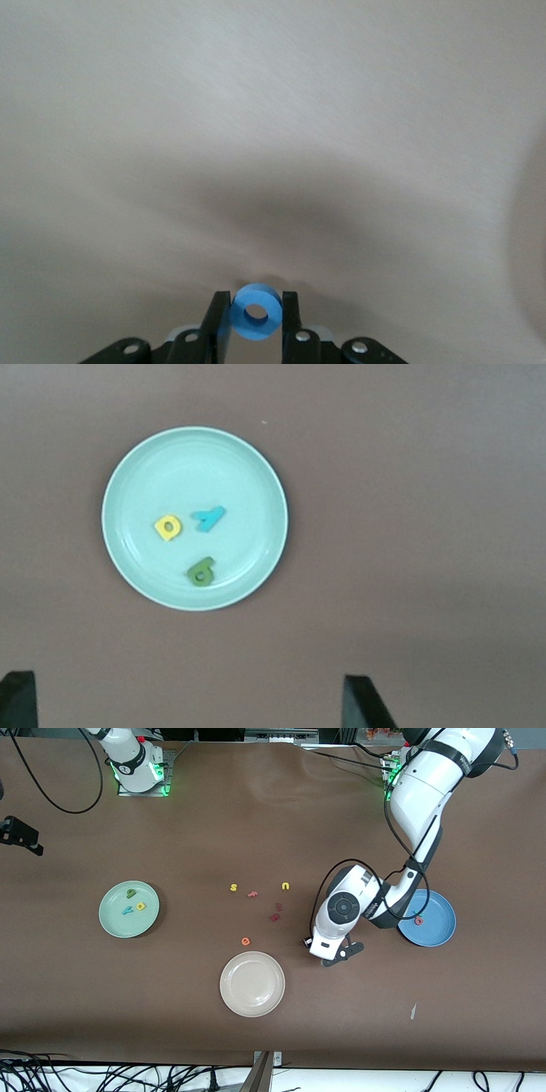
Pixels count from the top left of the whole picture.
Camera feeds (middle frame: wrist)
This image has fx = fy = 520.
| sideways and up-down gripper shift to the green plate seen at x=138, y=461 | 0.08 m to the left, 0.05 m up |
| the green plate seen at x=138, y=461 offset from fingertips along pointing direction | 0.41 m |
